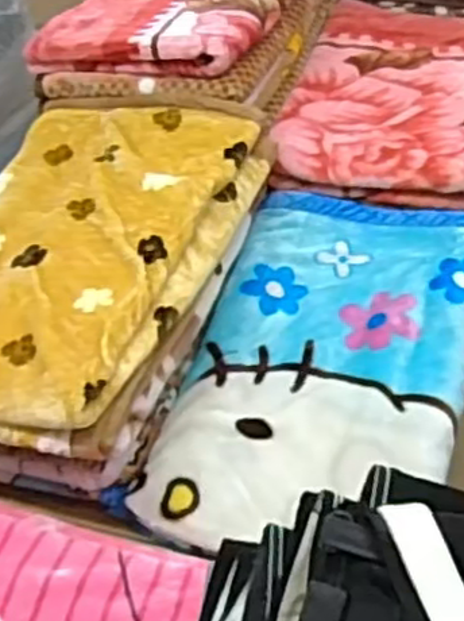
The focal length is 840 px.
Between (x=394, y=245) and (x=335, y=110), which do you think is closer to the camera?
(x=394, y=245)

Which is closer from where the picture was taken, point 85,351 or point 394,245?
point 85,351

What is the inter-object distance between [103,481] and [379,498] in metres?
0.633

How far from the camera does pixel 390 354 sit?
4.227 feet

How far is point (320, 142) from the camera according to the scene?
5.241 feet

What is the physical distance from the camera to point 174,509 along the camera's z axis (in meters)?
1.188

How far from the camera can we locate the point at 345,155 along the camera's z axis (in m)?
1.561

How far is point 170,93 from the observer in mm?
1540

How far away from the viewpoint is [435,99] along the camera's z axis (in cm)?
162.9

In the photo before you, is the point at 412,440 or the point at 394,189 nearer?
the point at 412,440

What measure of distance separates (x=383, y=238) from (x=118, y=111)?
0.545 m

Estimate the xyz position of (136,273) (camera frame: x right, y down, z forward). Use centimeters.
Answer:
(-14.1, -5.7, 126.6)

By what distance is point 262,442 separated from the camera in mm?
1254

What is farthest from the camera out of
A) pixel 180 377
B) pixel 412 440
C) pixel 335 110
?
pixel 335 110

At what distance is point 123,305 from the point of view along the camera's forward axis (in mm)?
1217

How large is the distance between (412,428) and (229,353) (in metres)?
0.310

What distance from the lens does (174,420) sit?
1.288m

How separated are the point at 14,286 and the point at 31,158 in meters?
0.337

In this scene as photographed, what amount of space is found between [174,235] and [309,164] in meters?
0.386

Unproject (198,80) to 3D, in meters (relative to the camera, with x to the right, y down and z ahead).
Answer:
(-0.061, -0.419, 1.506)

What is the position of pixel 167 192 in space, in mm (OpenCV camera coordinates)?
(-104, -193, 1370)

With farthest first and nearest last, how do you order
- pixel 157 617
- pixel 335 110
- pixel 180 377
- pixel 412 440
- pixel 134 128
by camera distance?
1. pixel 335 110
2. pixel 134 128
3. pixel 180 377
4. pixel 412 440
5. pixel 157 617

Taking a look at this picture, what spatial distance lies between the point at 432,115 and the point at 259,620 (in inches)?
43.95
